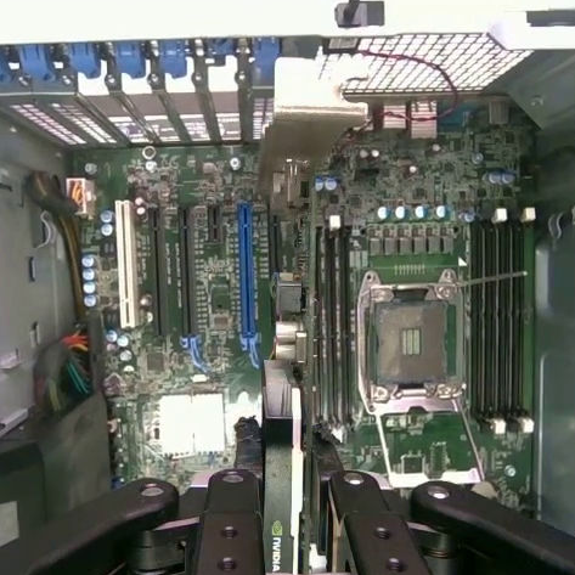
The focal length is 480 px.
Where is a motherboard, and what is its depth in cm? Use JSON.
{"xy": [404, 243], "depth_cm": 33.5}
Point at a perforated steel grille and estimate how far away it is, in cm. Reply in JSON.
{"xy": [472, 58], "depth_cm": 24.3}
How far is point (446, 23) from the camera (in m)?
0.183
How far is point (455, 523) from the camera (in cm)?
9.2
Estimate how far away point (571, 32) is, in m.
0.199
